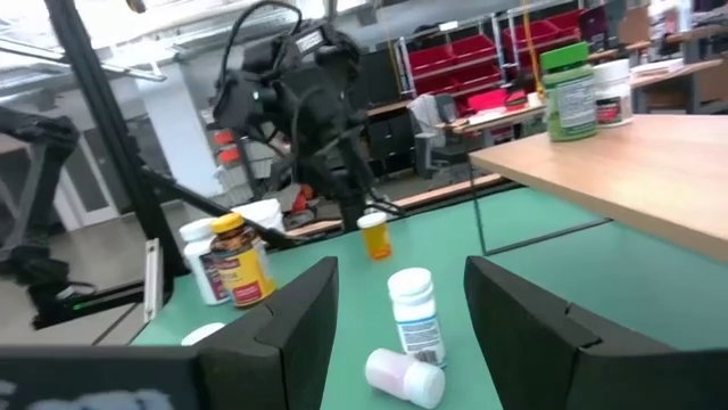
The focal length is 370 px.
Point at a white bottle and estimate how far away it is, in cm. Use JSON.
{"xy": [411, 283], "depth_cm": 32.1}
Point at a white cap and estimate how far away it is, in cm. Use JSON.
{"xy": [425, 375], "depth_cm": 29.0}
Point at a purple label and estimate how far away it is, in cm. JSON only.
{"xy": [208, 261], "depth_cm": 54.9}
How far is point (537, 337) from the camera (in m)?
0.068
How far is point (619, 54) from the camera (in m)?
3.026
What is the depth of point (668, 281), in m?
0.363
